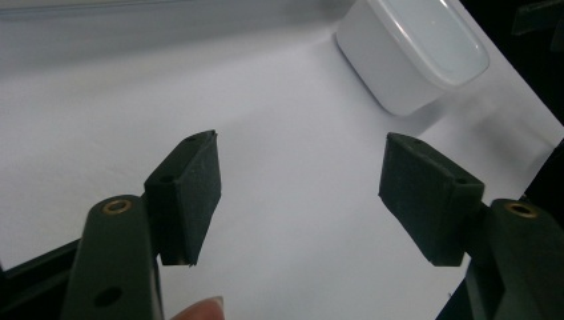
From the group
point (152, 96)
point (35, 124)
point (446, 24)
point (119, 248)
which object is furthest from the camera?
point (446, 24)

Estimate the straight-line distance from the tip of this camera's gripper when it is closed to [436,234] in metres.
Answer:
0.054

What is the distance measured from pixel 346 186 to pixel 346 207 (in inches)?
0.70

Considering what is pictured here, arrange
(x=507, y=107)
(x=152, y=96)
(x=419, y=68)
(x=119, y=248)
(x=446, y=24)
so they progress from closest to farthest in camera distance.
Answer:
(x=119, y=248) → (x=152, y=96) → (x=419, y=68) → (x=446, y=24) → (x=507, y=107)

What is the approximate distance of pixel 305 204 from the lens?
0.676 feet

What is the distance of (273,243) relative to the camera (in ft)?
0.607

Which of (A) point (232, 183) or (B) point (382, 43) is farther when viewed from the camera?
(B) point (382, 43)

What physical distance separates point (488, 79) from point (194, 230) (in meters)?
0.478

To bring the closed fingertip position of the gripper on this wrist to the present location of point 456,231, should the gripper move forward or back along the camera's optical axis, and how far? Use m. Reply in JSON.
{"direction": "back", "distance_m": 0.031}

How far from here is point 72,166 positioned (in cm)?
15.6

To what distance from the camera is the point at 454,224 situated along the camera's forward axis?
7.6 cm

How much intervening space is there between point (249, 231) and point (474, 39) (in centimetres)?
28.1

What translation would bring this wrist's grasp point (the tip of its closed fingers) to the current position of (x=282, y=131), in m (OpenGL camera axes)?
(-0.004, 0.018, -0.116)

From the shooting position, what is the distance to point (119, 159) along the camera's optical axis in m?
0.167

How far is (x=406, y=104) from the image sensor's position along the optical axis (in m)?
0.262

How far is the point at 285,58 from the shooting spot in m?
0.258

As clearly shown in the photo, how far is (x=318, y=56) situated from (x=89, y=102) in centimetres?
19.5

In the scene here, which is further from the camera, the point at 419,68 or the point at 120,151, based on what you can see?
the point at 419,68

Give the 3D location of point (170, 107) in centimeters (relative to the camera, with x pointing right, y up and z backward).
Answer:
(-7.5, 3.5, -19.3)

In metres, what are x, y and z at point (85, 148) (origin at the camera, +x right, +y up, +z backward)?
(-0.111, 0.007, -0.162)

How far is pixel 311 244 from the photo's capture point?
0.195m

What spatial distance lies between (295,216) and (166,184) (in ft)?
0.450

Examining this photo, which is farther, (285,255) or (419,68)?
(419,68)

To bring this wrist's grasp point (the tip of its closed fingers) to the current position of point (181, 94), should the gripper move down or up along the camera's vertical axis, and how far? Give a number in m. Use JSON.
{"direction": "up", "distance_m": 0.041}

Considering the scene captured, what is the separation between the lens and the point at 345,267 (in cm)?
19.9

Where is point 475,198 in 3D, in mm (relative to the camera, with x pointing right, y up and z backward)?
(49, -10, -73)

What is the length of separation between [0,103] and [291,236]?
0.593 feet
